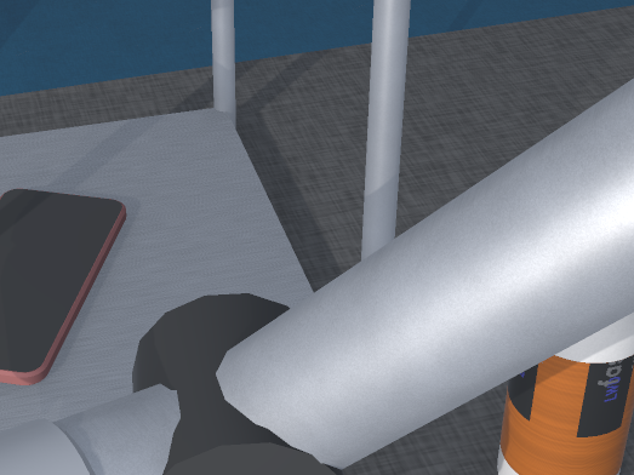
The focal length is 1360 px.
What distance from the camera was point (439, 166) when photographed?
843 mm

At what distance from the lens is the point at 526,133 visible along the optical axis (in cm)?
87.6

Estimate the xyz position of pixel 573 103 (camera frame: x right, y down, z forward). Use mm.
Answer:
(169, -88, 908)

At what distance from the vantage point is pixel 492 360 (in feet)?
1.391

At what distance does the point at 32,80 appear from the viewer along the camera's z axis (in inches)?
89.28

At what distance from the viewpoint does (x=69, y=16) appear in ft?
8.077

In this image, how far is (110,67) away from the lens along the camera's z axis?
2309mm

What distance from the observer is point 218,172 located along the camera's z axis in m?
0.801

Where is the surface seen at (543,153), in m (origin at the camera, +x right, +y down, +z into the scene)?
(0.066, -0.025, 0.404)

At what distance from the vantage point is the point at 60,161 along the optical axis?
2.649 ft

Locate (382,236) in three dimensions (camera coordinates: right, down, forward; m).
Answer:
(0.027, 0.000, 0.574)

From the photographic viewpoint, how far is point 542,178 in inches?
15.68
